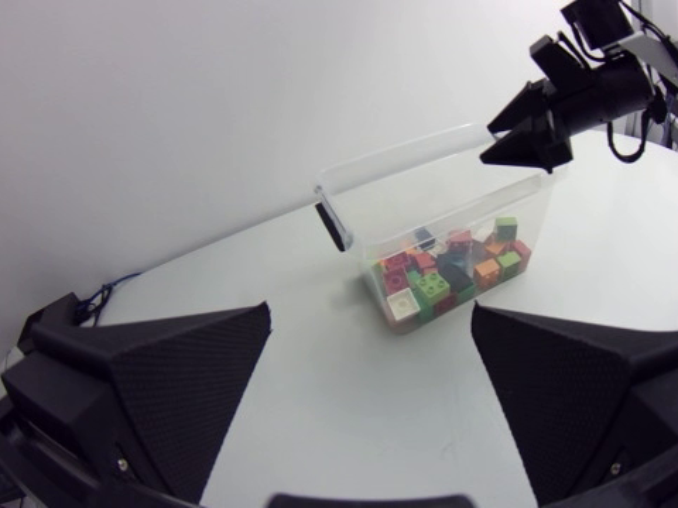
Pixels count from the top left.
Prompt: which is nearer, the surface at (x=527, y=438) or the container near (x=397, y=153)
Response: the surface at (x=527, y=438)

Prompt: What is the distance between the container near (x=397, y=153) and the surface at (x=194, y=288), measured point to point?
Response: approx. 44.5 cm

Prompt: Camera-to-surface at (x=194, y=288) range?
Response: approx. 57.6 cm

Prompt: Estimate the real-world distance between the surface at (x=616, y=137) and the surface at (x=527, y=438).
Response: approx. 103.8 cm

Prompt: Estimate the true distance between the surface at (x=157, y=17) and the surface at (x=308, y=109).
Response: approx. 37.0 cm

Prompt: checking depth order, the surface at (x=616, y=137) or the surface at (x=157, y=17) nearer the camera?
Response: the surface at (x=157, y=17)

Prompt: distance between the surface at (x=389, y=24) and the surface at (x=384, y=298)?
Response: approx. 54.9 cm

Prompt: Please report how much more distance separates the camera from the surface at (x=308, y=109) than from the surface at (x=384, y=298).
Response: approx. 24.5 cm

